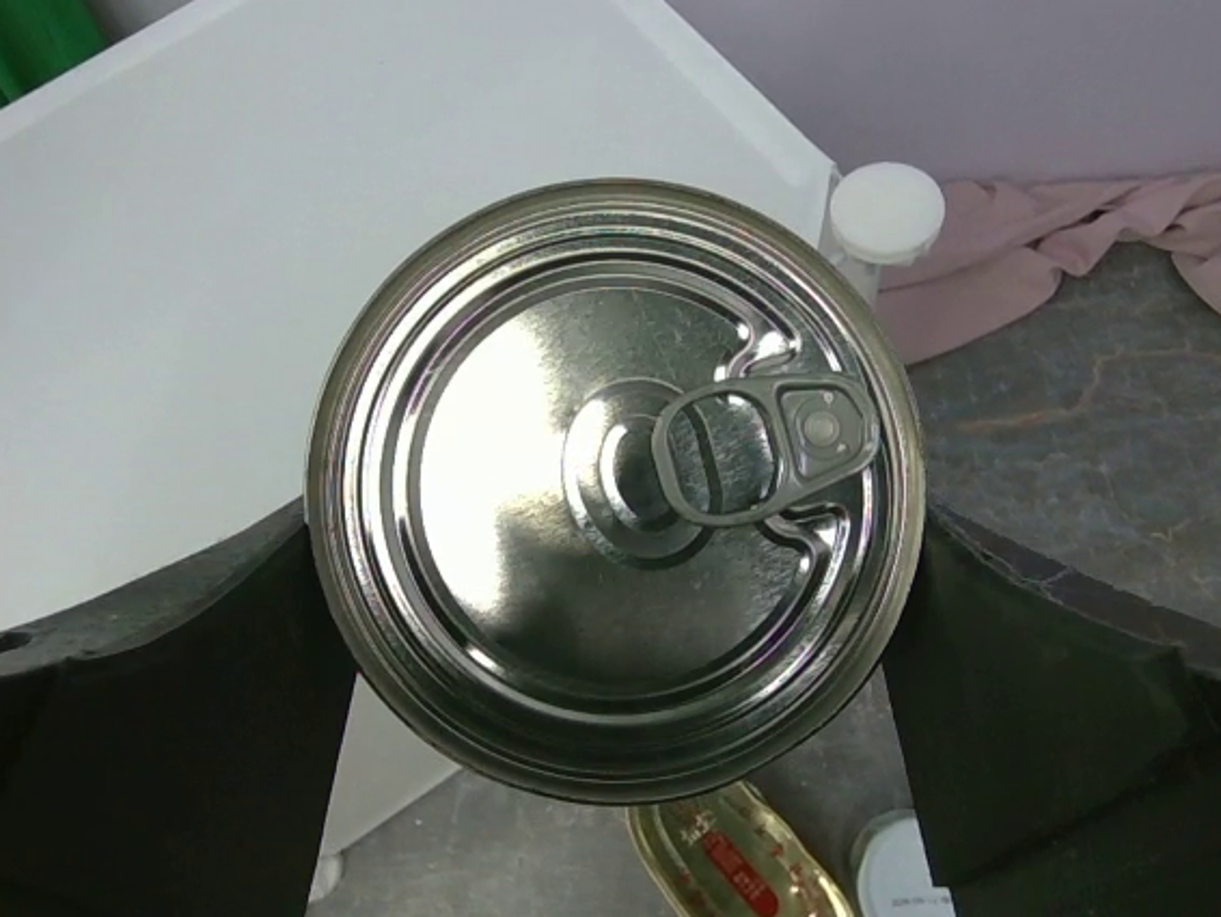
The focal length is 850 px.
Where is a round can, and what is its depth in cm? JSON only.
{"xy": [613, 495], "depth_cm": 11.5}
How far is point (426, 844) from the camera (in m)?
0.510
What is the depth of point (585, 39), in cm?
34.0
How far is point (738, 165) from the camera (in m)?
0.297
